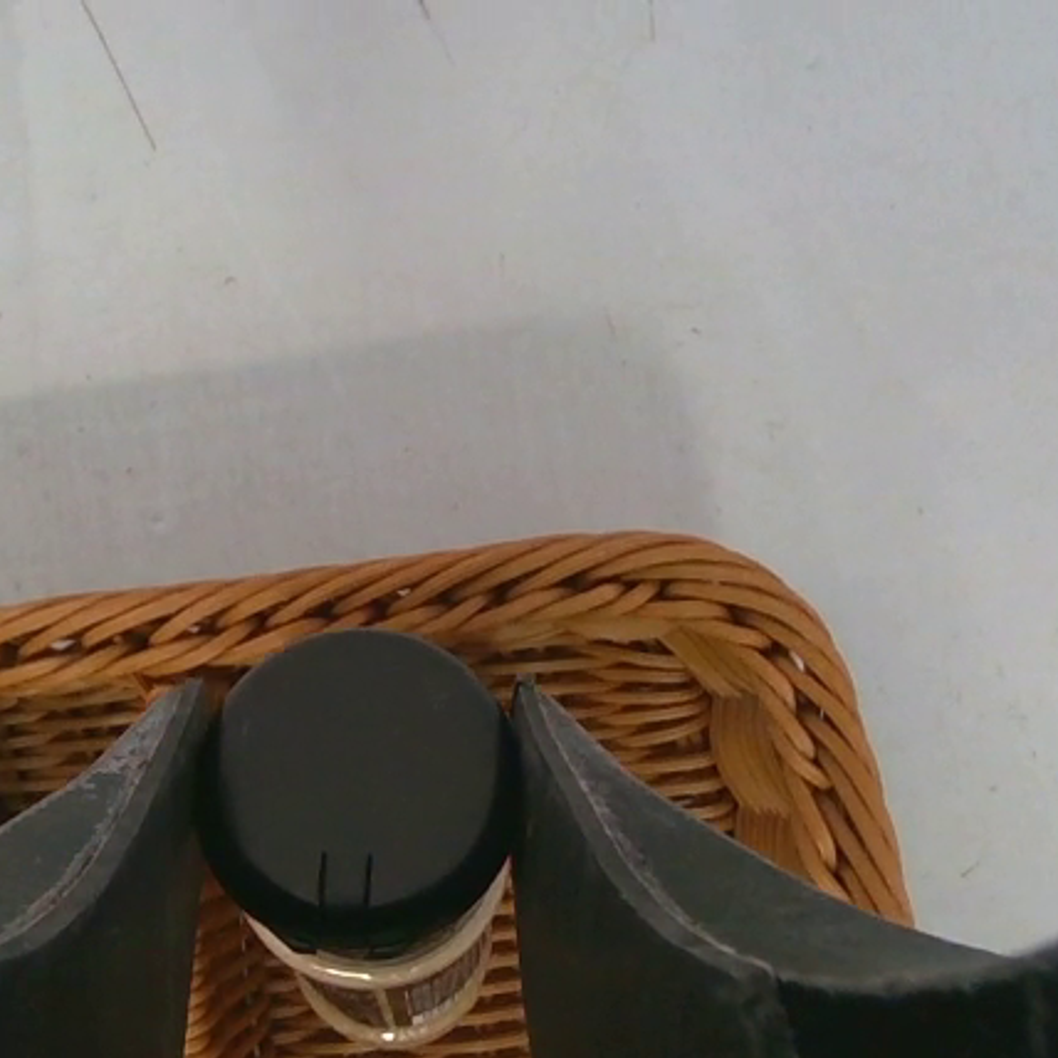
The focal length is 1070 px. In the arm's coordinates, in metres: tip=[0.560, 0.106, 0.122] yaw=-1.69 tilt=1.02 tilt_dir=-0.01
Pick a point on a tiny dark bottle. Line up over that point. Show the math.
Tiny dark bottle: pixel (359, 802)
Where the gripper would land: (361, 714)
Offset right in the picture ~ 0.006 m
Offset up in the picture ~ -0.010 m
Picture right, in the arm's axes = (cos(yaw), sin(yaw)) = (cos(-1.69), sin(-1.69)) = (-0.119, -0.993)
Picture up, in the arm's axes = (-sin(yaw), cos(yaw)) = (0.993, -0.119)
Move = offset right * picture right + offset up * picture up = 0.006 * (-0.119, -0.993) + (-0.010) * (0.993, -0.119) = (-0.011, -0.005) m
Target = tip + move = (0.560, 0.106) + (-0.011, -0.005) = (0.549, 0.101) m
Distance to move = sqrt((-0.011)**2 + (-0.005)**2) = 0.012 m
Already lined up (within 0.02 m)? 0.012 < 0.02, so yes
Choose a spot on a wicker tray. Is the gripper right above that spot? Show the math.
Wicker tray: pixel (700, 621)
Where the gripper would land: (361, 714)
Offset right in the picture ~ 0.052 m
Offset up in the picture ~ 0.016 m
Picture right, in the arm's axes = (cos(yaw), sin(yaw)) = (cos(-1.69), sin(-1.69)) = (-0.119, -0.993)
Picture up, in the arm's axes = (-sin(yaw), cos(yaw)) = (0.993, -0.119)
Move = offset right * picture right + offset up * picture up = 0.052 * (-0.119, -0.993) + 0.016 * (0.993, -0.119) = (0.010, -0.054) m
Target = tip + move = (0.560, 0.106) + (0.010, -0.054) = (0.570, 0.052) m
Distance to move = sqrt(0.010**2 + (-0.054)**2) = 0.055 m
Lined up (within 0.02 m)? 0.055 >= 0.02, so no
